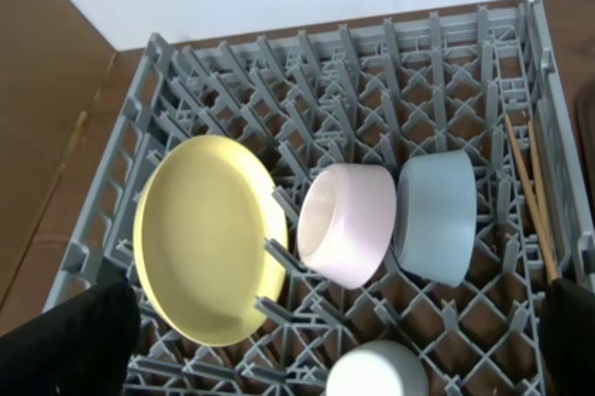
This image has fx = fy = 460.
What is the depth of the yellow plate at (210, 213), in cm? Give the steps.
Real size ≈ 17.9 cm
Edges: (210, 135), (210, 344)
Size in pixels = 344 - 135 = 209 px
Depth = focal length × real size / size in pixels = 460 × 17.9 / 209 = 39.4 cm
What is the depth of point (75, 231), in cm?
47.6
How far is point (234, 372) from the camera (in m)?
0.44
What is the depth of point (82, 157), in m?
0.68
